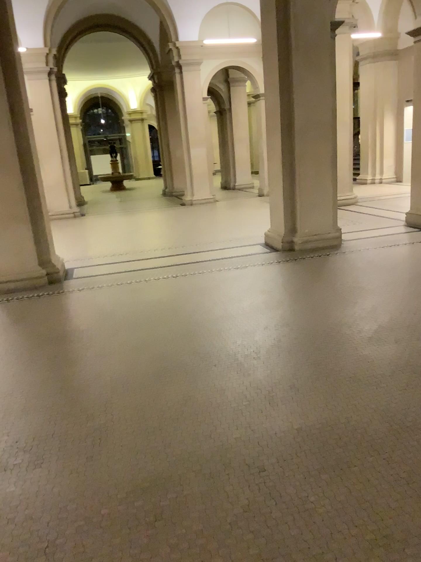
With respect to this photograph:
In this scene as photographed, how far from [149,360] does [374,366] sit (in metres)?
1.74

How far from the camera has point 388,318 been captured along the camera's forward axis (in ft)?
13.7

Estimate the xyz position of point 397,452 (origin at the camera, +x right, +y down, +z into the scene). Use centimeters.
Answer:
(97, 92, 241)

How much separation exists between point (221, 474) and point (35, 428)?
1.29 m

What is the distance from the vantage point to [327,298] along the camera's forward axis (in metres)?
4.83

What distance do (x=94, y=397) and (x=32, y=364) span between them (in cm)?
91

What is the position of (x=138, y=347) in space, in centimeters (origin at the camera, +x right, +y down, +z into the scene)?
(-63, 63, 408)

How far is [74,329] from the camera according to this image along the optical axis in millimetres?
4625

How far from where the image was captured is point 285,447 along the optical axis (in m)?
2.53

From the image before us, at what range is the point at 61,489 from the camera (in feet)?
7.68

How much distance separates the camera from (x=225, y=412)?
292 cm

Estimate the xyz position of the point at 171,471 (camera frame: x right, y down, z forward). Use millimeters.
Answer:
(-198, 1014, 2400)

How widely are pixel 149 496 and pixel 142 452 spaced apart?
0.36m

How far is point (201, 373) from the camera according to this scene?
3.48 metres

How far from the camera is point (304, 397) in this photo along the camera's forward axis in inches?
119

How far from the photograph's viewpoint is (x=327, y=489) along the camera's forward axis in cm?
219

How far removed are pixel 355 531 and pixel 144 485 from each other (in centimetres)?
100

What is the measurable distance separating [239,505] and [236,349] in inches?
69.8
